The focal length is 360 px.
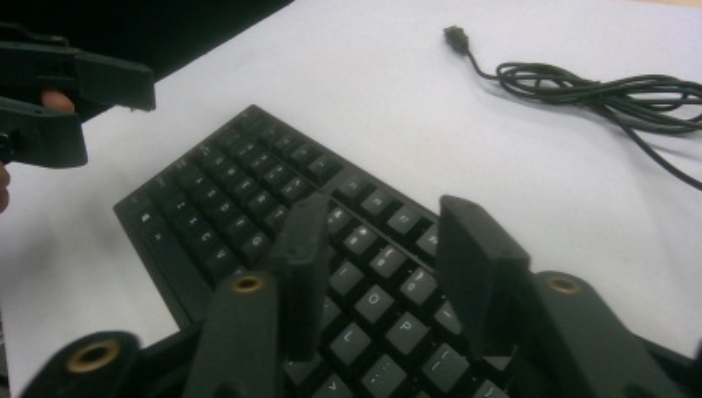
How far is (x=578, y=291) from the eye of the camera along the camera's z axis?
0.06 metres

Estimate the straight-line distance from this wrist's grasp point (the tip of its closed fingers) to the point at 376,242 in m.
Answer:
0.07

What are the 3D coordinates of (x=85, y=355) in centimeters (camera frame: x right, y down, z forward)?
(-4.2, 2.5, 5.6)

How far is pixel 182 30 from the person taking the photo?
1.435ft

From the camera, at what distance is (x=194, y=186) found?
0.23 m

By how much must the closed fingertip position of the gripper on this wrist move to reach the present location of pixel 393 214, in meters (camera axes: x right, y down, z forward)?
(0.013, 0.002, 0.073)

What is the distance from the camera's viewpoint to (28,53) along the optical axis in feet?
0.59

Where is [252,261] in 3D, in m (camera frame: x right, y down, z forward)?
(-0.051, 0.032, 0.187)

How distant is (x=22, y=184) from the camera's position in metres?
0.32

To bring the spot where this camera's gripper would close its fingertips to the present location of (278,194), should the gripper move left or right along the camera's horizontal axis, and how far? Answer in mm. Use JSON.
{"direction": "left", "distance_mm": 51}

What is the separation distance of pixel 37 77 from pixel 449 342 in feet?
0.78

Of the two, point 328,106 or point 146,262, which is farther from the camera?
point 328,106

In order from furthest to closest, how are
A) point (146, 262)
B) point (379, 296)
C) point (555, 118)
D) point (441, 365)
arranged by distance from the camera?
1. point (555, 118)
2. point (146, 262)
3. point (379, 296)
4. point (441, 365)

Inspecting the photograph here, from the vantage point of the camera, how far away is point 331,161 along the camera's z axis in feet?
0.71

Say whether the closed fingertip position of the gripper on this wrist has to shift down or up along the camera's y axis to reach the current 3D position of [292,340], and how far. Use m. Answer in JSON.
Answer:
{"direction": "down", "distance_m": 0.022}

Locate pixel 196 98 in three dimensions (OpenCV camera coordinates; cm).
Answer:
(-15.0, -9.8, 35.0)

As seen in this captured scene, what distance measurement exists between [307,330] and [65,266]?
0.828 feet

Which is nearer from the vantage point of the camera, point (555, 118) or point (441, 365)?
point (441, 365)

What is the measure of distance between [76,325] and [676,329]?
300 millimetres

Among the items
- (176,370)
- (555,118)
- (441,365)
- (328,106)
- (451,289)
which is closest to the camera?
(176,370)

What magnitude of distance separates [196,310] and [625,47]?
1.097 feet

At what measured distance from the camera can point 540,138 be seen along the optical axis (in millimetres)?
224

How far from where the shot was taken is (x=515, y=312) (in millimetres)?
72

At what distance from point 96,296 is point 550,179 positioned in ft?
0.92

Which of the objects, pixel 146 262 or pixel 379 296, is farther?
pixel 146 262

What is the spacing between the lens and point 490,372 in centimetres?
13.1

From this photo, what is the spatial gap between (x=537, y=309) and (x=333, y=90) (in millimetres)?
275
